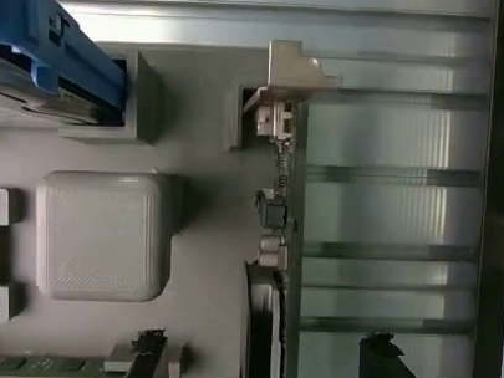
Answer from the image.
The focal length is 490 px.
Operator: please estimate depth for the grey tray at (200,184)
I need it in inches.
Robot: around 9.8 in
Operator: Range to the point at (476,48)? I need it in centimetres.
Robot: around 25.3 cm
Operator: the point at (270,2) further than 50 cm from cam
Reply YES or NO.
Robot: NO
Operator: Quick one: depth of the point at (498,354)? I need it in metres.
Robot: around 0.247 m
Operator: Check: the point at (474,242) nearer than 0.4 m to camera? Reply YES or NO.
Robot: YES
